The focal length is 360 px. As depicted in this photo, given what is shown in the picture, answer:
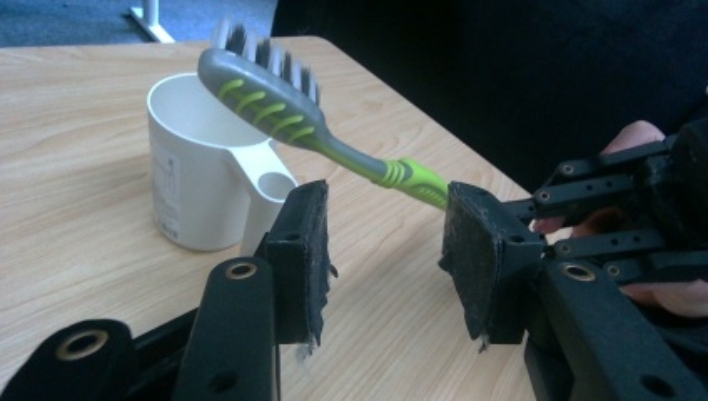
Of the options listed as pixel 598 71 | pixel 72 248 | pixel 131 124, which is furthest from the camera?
pixel 598 71

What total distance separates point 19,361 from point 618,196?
0.315 metres

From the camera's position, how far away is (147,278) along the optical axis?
0.226m

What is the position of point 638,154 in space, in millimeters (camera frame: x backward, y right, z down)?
(-190, 151, -24)

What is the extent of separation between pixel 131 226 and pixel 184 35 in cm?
174.6

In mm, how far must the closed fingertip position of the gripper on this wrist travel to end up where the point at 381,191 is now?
264

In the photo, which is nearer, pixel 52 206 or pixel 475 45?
pixel 52 206

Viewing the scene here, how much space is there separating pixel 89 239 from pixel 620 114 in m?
1.184

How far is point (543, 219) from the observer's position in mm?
204

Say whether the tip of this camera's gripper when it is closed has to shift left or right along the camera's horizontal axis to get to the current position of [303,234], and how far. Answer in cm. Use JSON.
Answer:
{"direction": "left", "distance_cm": 2.0}

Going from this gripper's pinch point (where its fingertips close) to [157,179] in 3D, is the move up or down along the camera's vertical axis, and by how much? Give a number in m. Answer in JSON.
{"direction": "up", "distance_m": 0.020}

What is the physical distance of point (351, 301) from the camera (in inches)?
10.59

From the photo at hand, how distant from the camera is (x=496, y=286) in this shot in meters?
0.076

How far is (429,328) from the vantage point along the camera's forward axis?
278 mm

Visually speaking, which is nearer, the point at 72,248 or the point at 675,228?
the point at 675,228

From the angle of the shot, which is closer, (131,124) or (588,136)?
(131,124)

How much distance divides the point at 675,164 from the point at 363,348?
0.204m

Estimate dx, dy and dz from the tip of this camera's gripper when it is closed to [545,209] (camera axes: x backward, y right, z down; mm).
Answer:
(-82, 94, -3)

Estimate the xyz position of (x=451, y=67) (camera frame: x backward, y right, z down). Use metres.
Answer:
(-1.212, 0.327, -0.446)

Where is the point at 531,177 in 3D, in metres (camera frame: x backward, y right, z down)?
(-1.175, 0.578, -0.074)

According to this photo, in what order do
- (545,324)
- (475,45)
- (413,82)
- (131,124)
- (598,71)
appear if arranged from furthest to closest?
(413,82)
(475,45)
(598,71)
(131,124)
(545,324)

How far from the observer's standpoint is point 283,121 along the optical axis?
0.283ft

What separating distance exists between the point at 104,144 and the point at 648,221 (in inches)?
14.47

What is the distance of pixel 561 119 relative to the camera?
3.493 feet

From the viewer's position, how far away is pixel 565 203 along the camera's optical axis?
194mm

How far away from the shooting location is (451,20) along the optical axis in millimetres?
1163

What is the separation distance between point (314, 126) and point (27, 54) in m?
0.387
